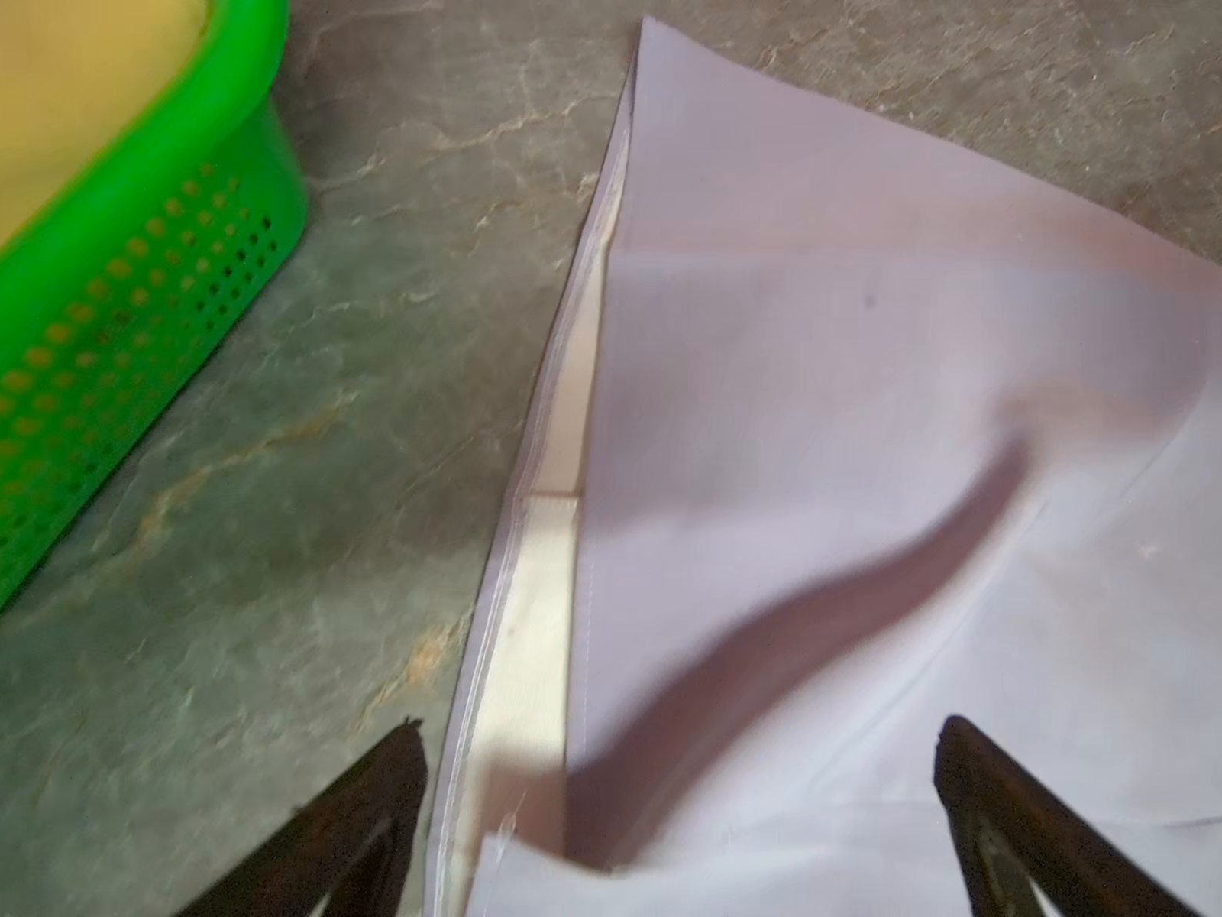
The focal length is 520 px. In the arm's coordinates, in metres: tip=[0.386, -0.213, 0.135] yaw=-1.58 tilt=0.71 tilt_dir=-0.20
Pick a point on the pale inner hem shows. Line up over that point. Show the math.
Pale inner hem shows: at (541, 605)
Where the gripper would land: (635, 656)
Offset right in the picture ~ -0.038 m
Offset up in the picture ~ 0.020 m
Picture right, in the arm's axes = (cos(yaw), sin(yaw)) = (cos(-1.58), sin(-1.58)) = (-0.009, -1.000)
Picture up, in the arm's axes = (-sin(yaw), cos(yaw)) = (1.000, -0.009)
Move = offset right * picture right + offset up * picture up = -0.038 * (-0.009, -1.000) + 0.020 * (1.000, -0.009) = (0.020, 0.038) m
Goal = tip + move = (0.386, -0.213) + (0.020, 0.038) = (0.406, -0.175) m
Length of the move = sqrt(0.020**2 + 0.038**2) = 0.043 m
Lined up already (within 0.02 m)? 0.043 >= 0.02, so no
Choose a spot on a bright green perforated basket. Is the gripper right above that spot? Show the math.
Bright green perforated basket: at (151, 262)
Where the gripper would land: (635, 656)
Offset right in the picture ~ -0.151 m
Offset up in the picture ~ 0.117 m
Picture right, in the arm's axes = (cos(yaw), sin(yaw)) = (cos(-1.58), sin(-1.58)) = (-0.009, -1.000)
Picture up, in the arm's axes = (-sin(yaw), cos(yaw)) = (1.000, -0.009)
Move = offset right * picture right + offset up * picture up = -0.151 * (-0.009, -1.000) + 0.117 * (1.000, -0.009) = (0.118, 0.150) m
Goal = tip + move = (0.386, -0.213) + (0.118, 0.150) = (0.504, -0.063) m
Length of the move = sqrt(0.118**2 + 0.150**2) = 0.191 m
Lined up (within 0.02 m)? 0.191 >= 0.02, so no
